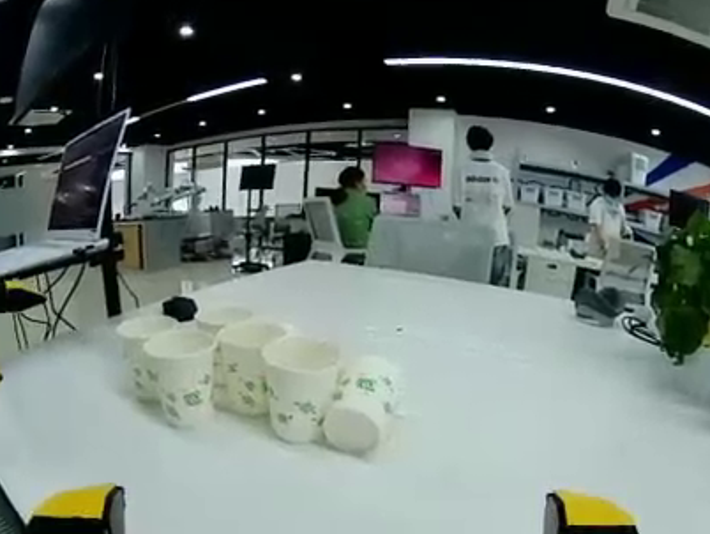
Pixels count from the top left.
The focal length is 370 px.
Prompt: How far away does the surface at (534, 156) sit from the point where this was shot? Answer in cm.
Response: 449 centimetres

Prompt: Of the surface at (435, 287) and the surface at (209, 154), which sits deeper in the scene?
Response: the surface at (209, 154)

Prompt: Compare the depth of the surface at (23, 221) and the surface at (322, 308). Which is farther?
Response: the surface at (23, 221)

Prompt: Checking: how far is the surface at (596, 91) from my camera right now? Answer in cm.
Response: 362 centimetres

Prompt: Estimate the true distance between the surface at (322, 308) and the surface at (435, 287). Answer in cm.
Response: 43 centimetres

